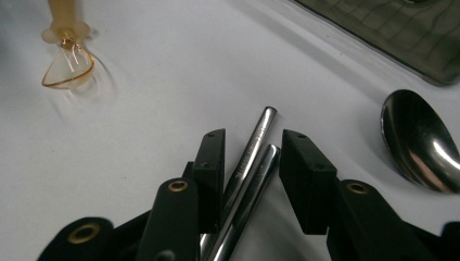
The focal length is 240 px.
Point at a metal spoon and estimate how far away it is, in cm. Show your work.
Pixel: (418, 141)
Edge pixels: (394, 92), (444, 193)
Span in the image = √((444 - 394)² + (193 - 92)²) = 113 px
True span ≈ 4.7 cm
Distance from the camera = focal length × true span / span in the image = 240 × 4.7 / 113 = 10.0 cm
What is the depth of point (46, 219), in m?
0.108
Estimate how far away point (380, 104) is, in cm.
12.1
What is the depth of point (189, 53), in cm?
14.4
